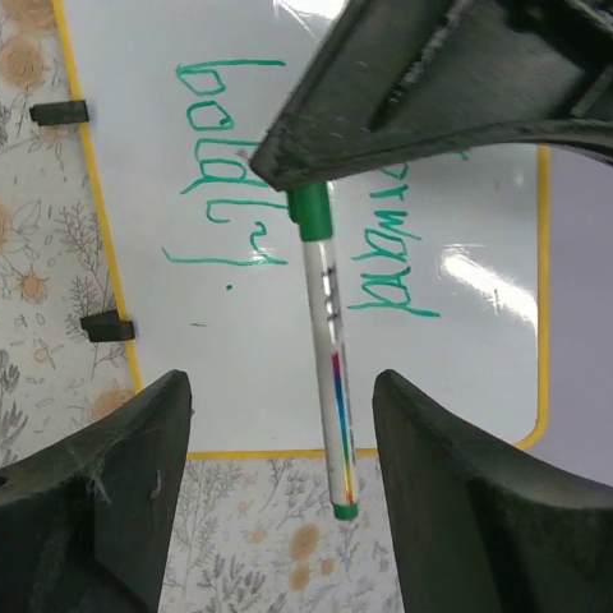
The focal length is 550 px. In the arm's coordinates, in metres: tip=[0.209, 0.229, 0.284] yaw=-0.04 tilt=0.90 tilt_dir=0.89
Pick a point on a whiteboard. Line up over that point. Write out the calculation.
Whiteboard: at (189, 64)
Going straight down, the gripper lands at: (29, 275)
Error right in the image ≈ 0.081 m
Error up in the image ≈ 0.128 m
Image right, in the arm's axes = (cos(yaw), sin(yaw)) = (cos(-0.04), sin(-0.04)) = (0.999, -0.040)
Image up, in the arm's axes = (-sin(yaw), cos(yaw)) = (0.040, 0.999)
Move = error right * image right + error up * image up = 0.081 * (0.999, -0.040) + 0.128 * (0.040, 0.999) = (0.086, 0.125) m
Goal = tip + move = (0.209, 0.229) + (0.086, 0.125) = (0.295, 0.354) m
Length of the move = sqrt(0.086^2 + 0.125^2) = 0.152 m
Lined up to begin with (within 0.02 m)? 0.152 >= 0.02, so no
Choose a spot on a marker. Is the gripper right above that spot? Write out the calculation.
Marker: at (307, 198)
Going straight down, the gripper lands at: (29, 275)
Error right in the image ≈ 0.023 m
Error up in the image ≈ 0.049 m
Image right, in the arm's axes = (cos(yaw), sin(yaw)) = (cos(-0.04), sin(-0.04)) = (0.999, -0.040)
Image up, in the arm's axes = (-sin(yaw), cos(yaw)) = (0.040, 0.999)
Move = error right * image right + error up * image up = 0.023 * (0.999, -0.040) + 0.049 * (0.040, 0.999) = (0.025, 0.048) m
Goal = tip + move = (0.209, 0.229) + (0.025, 0.048) = (0.234, 0.277) m
Length of the move = sqrt(0.025^2 + 0.048^2) = 0.054 m
Lined up (within 0.02 m)? 0.054 >= 0.02, so no
